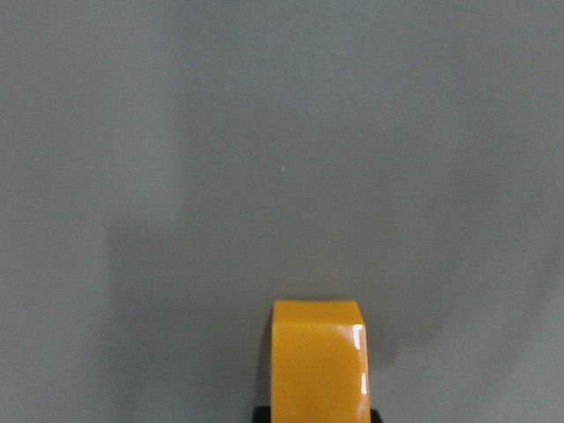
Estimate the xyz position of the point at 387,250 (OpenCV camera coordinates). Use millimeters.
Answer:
(39, 15, 153)

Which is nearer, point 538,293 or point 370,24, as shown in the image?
point 370,24

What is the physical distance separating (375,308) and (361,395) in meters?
0.036

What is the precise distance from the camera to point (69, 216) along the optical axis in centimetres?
14.5

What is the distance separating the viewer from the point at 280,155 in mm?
144

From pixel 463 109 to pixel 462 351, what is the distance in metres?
0.094

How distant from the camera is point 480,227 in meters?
0.153

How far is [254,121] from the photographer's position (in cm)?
14.2

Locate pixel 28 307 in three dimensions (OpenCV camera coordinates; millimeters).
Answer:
(-95, 36, 151)

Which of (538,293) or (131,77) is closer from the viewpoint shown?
(131,77)

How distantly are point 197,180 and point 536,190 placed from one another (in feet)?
0.408

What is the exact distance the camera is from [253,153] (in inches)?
5.66

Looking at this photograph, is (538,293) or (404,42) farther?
(538,293)

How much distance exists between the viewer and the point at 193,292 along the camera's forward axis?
6.00 inches

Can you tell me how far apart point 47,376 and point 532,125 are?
205 millimetres

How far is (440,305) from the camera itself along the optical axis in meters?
0.158

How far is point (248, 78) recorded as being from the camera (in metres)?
0.139

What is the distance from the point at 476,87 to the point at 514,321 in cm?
9.2

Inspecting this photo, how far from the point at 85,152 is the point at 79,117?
0.038 feet

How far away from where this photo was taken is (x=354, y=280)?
0.507 ft

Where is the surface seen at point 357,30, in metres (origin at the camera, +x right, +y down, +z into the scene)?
(0.025, -0.061, 0.137)
